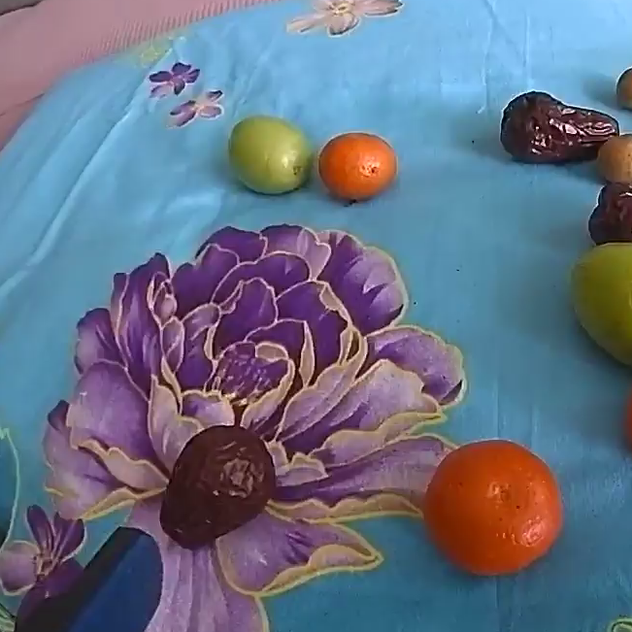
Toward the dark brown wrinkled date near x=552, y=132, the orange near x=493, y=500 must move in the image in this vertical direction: up.
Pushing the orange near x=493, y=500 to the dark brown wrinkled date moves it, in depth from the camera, farther
